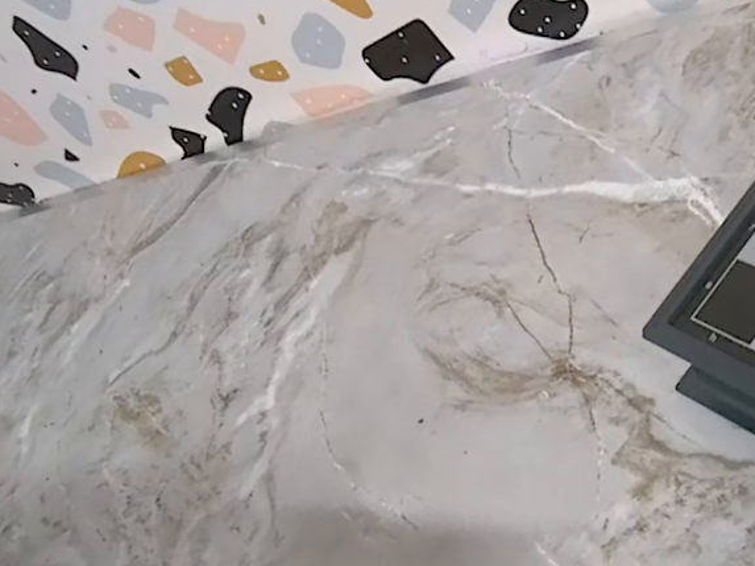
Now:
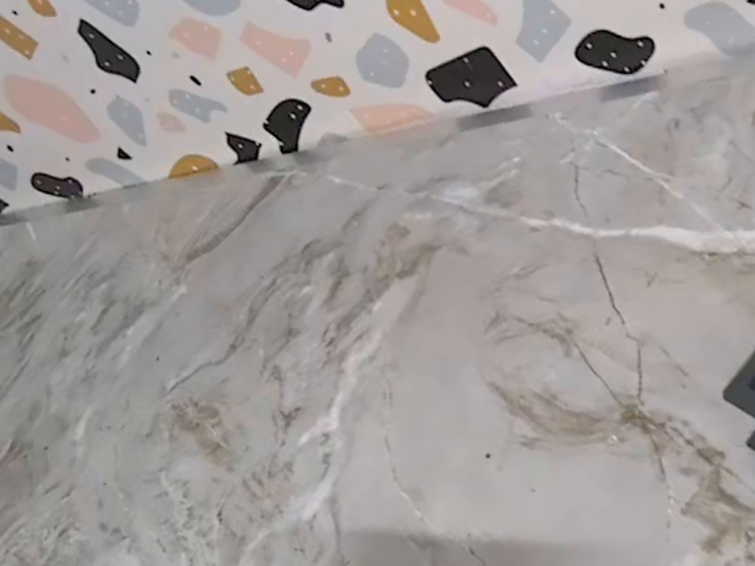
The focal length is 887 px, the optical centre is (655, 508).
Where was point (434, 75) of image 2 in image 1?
[370, 53]
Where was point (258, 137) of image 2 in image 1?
[202, 130]
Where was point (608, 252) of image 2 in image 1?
[540, 212]
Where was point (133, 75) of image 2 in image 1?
[72, 72]
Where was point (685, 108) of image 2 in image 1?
[617, 64]
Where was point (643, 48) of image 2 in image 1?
[577, 10]
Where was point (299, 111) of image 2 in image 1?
[241, 99]
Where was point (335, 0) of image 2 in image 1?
out of view
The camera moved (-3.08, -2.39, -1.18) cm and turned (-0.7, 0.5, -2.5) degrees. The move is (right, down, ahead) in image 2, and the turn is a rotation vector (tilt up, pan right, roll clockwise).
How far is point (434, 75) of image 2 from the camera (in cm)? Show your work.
Match in image 1: (370, 53)
Lens distortion: small, but non-square pixels can throw off triangulation
Depth by eye ≈ 56.6 cm
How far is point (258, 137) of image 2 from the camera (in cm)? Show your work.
Match in image 1: (202, 130)
Lens distortion: small, but non-square pixels can throw off triangulation
Depth by eye ≈ 63.6 cm
